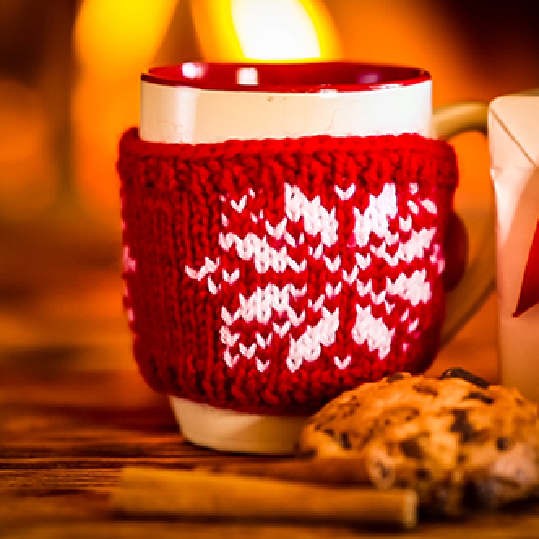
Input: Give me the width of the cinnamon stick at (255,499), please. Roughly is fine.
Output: 1 centimetre
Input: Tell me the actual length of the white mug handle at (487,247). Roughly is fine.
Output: 7 centimetres
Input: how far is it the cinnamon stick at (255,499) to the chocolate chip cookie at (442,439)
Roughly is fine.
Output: 5 centimetres
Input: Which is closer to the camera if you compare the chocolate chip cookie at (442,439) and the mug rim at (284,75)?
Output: the chocolate chip cookie
